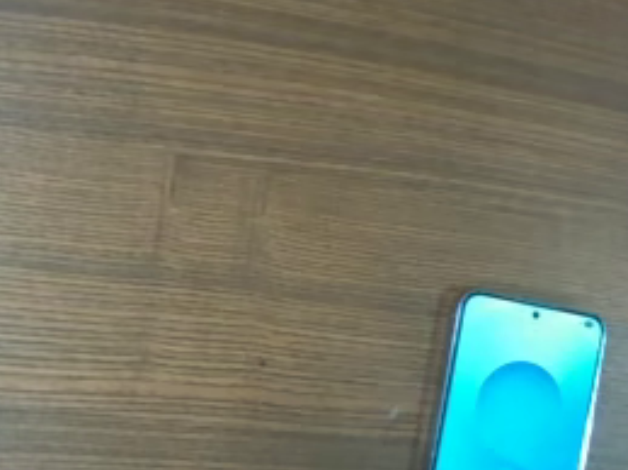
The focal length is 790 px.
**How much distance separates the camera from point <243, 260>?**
311 mm

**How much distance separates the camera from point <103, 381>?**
293 mm

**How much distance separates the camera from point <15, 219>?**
289 mm

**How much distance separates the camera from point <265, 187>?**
316 mm

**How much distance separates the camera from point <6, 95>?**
292 mm

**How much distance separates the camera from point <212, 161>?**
311 mm

